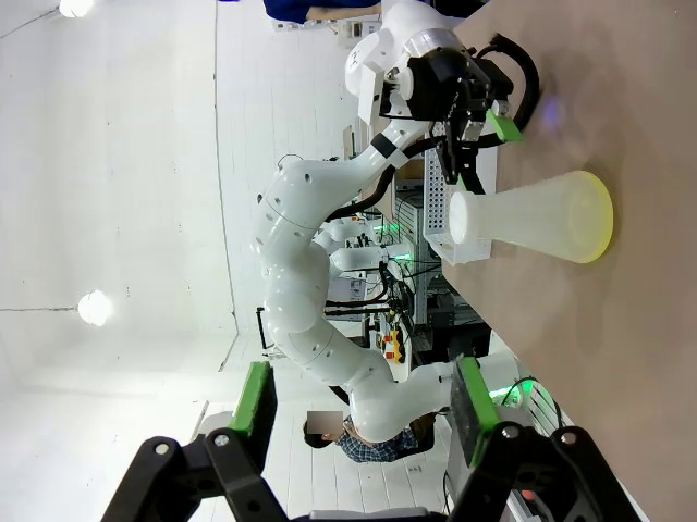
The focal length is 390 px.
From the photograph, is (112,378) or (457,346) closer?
(457,346)

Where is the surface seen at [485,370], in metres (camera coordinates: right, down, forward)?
(0.308, 0.233, 0.850)

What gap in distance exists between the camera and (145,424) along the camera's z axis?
9.833ft

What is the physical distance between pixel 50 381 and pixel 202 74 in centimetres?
364.7

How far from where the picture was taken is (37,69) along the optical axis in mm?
2946

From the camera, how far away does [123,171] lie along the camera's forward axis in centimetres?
358.4

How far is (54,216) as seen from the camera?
3523mm

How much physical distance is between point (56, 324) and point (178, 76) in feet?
10.65

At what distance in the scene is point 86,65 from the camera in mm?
3121

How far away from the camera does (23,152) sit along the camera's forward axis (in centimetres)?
318.1

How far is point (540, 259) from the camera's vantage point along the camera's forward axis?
0.52m

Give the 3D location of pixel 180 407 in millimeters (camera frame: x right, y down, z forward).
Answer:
(-1560, 1271, 3242)

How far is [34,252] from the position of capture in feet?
11.62

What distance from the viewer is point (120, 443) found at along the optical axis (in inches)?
108.31

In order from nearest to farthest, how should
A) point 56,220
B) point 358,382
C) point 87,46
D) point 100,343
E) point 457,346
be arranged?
1. point 358,382
2. point 457,346
3. point 87,46
4. point 56,220
5. point 100,343

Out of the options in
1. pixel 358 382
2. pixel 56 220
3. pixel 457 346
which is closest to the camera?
pixel 358 382

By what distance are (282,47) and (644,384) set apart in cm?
408.0

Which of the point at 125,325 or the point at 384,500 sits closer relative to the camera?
the point at 384,500

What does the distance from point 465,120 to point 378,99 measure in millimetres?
99

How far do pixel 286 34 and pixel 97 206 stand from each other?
8.827ft

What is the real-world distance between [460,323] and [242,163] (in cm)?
279.4

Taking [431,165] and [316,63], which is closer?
[431,165]

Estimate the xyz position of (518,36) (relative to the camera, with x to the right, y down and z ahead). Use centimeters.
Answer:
(25.2, -34.8, 48.2)
